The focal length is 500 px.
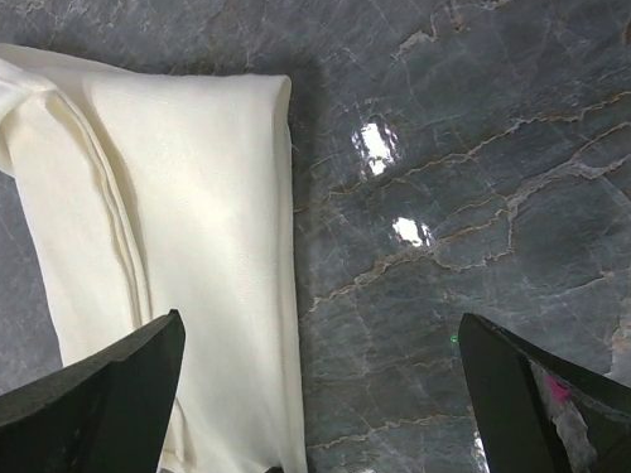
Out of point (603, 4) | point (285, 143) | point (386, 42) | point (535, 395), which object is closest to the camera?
point (535, 395)

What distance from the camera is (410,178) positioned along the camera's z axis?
180 millimetres

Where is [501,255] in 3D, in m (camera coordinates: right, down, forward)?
(0.066, 0.007, 0.174)

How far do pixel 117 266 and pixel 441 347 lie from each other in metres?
0.163

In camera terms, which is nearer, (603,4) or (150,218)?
(603,4)

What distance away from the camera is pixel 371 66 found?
173 mm

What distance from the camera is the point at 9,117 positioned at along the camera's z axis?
240 mm

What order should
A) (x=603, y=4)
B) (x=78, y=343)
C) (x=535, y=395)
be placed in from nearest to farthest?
1. (x=535, y=395)
2. (x=603, y=4)
3. (x=78, y=343)

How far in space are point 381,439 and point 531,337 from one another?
92 millimetres

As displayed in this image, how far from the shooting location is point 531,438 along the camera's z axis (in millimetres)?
97

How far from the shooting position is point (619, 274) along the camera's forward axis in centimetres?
15.8

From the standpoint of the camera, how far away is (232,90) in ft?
0.601

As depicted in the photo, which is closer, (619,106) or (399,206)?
(619,106)

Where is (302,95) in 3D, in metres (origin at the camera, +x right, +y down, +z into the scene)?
(-0.005, -0.053, 0.188)

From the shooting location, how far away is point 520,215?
166 millimetres

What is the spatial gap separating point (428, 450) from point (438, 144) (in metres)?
0.138

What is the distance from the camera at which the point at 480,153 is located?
166 mm

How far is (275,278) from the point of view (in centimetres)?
20.7

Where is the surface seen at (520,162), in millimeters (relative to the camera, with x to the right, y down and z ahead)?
(67, -24, 161)

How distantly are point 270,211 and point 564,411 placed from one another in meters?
0.133

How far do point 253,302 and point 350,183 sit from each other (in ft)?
0.225
